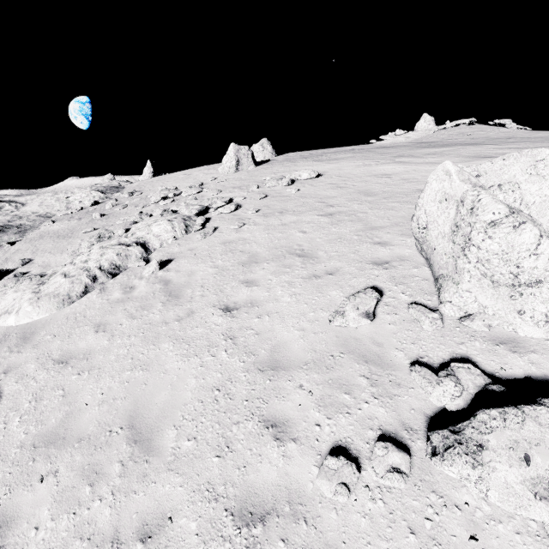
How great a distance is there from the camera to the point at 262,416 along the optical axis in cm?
456

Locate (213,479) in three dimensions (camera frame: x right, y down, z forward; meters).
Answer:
(-0.88, 2.93, 3.94)

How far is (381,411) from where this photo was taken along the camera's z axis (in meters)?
4.27

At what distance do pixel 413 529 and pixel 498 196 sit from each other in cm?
758

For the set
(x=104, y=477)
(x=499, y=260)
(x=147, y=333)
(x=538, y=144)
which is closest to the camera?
(x=104, y=477)

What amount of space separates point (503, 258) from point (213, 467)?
5729 millimetres

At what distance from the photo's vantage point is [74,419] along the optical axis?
205 inches

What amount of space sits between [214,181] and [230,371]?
1943 centimetres

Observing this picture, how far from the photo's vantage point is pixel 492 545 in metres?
2.94

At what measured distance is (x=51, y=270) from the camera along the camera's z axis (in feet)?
36.5

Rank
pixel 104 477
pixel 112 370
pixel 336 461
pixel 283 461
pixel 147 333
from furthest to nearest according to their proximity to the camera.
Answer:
pixel 147 333 > pixel 112 370 > pixel 104 477 > pixel 283 461 > pixel 336 461

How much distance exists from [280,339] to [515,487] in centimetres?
393

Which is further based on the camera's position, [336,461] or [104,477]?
[104,477]

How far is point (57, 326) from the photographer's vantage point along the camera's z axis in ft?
26.0

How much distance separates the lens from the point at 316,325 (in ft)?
19.8

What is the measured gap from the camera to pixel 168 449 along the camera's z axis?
4.40 m

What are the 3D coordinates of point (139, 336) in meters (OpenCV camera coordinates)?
(-3.37, 1.55, 6.84)

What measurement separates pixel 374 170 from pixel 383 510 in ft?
53.7

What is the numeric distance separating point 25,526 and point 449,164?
9.18m

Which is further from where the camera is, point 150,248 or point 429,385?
point 150,248

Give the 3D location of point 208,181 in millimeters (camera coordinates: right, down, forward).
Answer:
(-5398, -7655, 22578)

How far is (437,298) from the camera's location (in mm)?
5984
